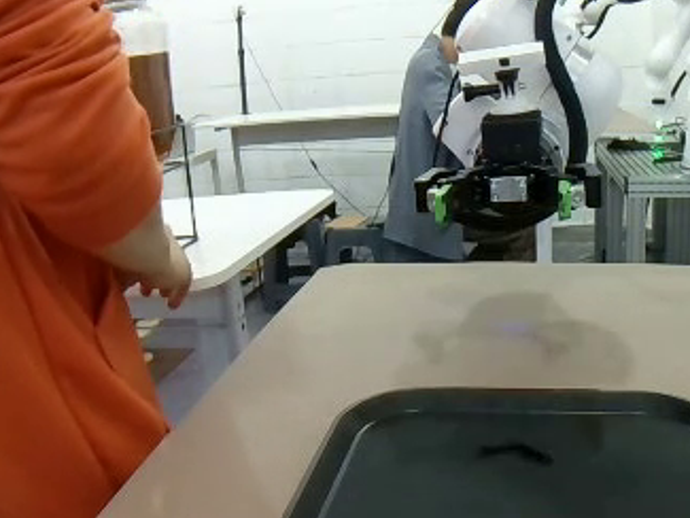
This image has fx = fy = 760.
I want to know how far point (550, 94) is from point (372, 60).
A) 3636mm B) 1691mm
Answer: A
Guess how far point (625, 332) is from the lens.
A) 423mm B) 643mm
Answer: B
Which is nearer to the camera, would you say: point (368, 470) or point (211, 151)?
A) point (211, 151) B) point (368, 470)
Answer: B
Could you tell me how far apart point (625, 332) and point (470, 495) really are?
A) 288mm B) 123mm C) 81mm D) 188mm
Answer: A
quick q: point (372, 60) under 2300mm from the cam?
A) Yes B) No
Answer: B
